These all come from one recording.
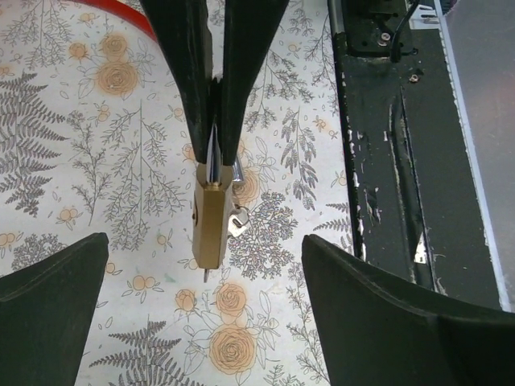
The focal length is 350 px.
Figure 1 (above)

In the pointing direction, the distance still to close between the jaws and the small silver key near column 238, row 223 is 4.2 in.
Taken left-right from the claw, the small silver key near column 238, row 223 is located 1.1 in right.
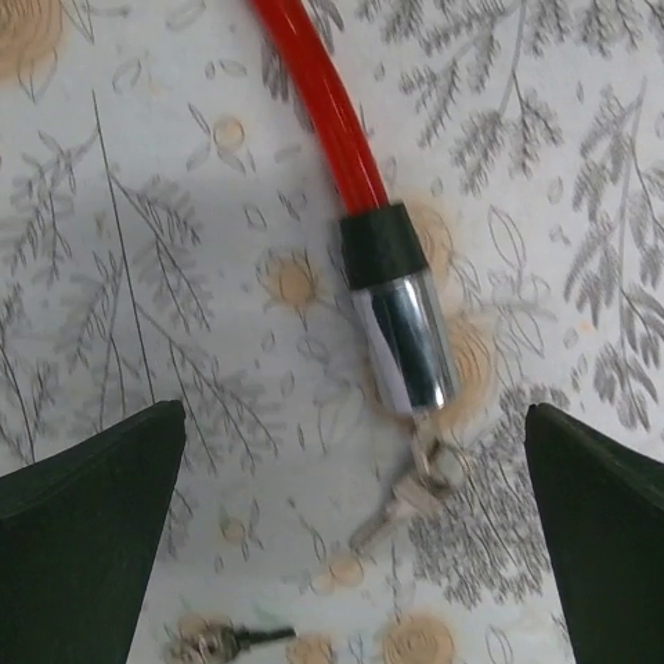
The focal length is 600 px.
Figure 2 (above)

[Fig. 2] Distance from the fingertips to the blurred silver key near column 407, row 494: 2.7 in.
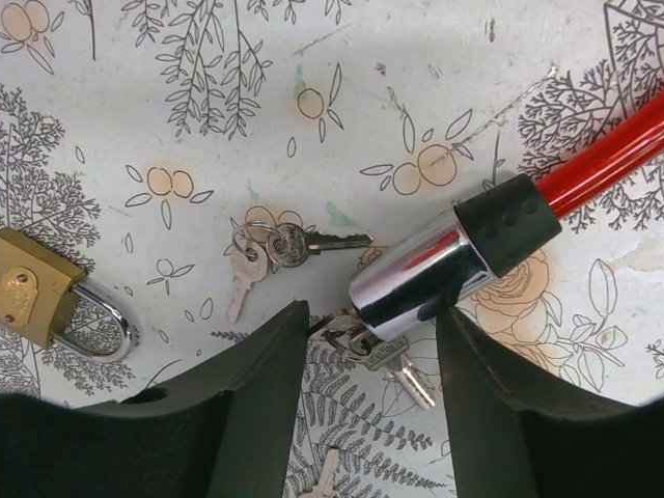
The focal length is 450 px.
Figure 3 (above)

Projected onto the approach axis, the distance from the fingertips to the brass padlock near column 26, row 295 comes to 0.3 in.
